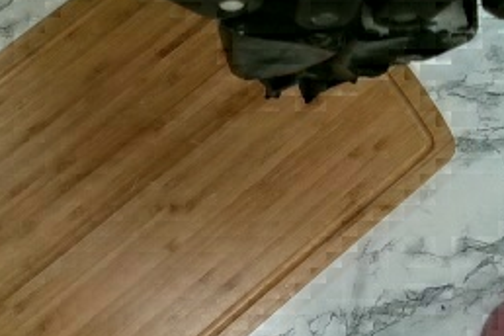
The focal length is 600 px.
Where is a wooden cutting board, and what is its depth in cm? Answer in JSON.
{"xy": [135, 213], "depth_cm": 46.3}
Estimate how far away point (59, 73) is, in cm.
48.3
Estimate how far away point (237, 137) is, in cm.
47.3
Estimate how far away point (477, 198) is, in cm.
48.4
